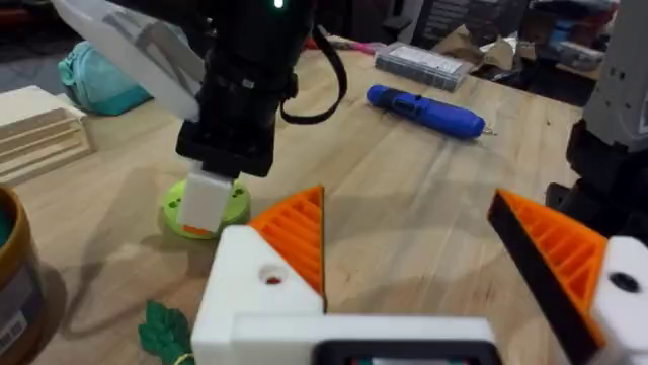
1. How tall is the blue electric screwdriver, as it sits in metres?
0.041 meters.
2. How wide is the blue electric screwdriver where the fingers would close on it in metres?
0.043 meters.
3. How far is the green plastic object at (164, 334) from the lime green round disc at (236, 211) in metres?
0.142 meters.
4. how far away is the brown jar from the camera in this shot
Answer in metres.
0.240 meters.
